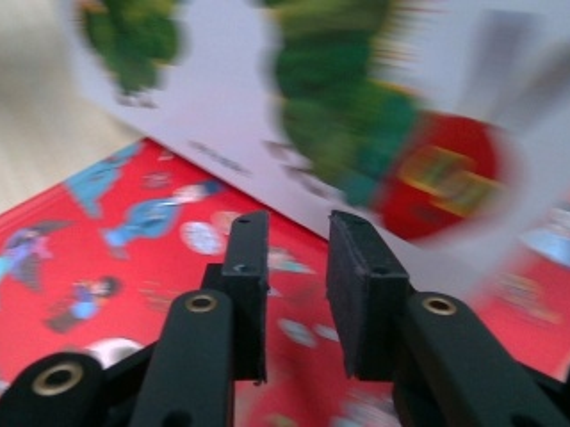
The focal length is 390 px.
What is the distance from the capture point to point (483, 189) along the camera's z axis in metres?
0.097

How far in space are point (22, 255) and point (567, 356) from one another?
186 mm

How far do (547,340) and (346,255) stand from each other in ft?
0.277

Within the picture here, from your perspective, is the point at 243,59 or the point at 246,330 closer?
the point at 246,330

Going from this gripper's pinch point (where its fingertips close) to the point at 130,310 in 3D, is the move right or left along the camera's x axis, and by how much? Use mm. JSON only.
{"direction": "left", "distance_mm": 53}

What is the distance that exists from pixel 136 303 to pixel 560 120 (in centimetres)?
12.5

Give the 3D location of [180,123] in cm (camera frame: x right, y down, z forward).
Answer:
(-4.2, -3.6, 15.2)

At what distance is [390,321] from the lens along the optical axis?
0.072 m

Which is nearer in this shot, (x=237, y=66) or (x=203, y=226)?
(x=237, y=66)

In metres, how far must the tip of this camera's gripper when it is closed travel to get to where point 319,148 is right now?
0.029

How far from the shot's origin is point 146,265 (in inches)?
5.36

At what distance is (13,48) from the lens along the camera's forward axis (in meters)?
0.243

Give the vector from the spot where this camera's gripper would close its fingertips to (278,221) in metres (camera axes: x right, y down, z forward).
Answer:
(-0.004, -0.003, 0.035)

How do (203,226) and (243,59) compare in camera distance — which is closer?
(243,59)

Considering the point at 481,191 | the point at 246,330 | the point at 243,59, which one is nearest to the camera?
the point at 246,330

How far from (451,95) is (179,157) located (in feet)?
0.380

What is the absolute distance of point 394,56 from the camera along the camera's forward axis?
0.303ft

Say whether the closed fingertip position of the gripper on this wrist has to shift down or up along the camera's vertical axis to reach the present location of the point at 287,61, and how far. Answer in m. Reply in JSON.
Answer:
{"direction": "up", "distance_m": 0.050}

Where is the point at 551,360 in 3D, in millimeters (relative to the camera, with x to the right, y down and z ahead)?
(79, 44, 119)

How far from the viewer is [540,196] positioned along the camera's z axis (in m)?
0.090

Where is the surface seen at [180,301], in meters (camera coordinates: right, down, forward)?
(-0.018, 0.015, 0.067)

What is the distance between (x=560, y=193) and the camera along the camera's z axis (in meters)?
0.087

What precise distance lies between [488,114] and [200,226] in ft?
0.330

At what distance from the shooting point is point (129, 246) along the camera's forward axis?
14.1 centimetres

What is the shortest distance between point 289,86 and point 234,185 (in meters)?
0.052

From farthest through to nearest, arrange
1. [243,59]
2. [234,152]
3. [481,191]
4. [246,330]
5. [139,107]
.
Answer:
1. [139,107]
2. [234,152]
3. [243,59]
4. [481,191]
5. [246,330]

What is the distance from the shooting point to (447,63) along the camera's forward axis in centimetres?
8.6
